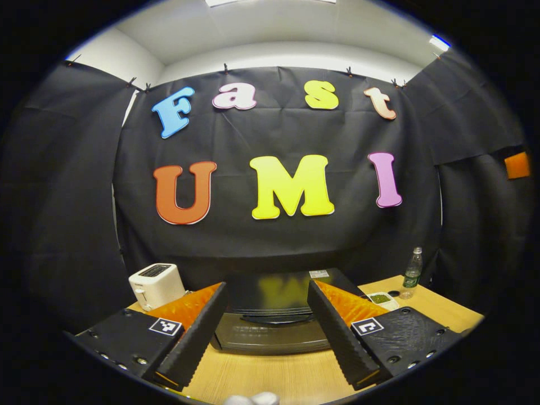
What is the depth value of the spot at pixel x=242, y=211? 0.671 m
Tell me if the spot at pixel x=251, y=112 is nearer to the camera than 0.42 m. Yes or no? No
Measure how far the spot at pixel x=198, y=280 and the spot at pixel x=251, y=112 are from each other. 0.864 m
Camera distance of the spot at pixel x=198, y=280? 0.636 m
